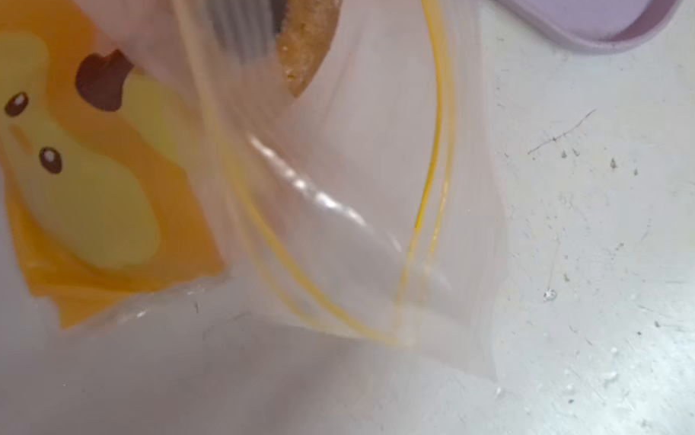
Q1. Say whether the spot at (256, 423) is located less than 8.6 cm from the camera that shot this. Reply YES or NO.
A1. NO

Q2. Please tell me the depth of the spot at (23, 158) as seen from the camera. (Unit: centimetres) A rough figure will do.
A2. 18 cm

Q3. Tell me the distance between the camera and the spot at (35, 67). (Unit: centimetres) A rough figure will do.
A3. 18 cm

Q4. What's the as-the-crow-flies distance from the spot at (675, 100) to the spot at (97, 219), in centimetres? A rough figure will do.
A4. 22 cm

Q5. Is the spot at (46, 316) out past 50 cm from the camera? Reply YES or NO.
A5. NO

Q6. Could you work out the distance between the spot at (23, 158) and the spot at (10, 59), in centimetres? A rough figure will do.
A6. 3 cm

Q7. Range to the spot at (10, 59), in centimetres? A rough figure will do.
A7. 18 cm

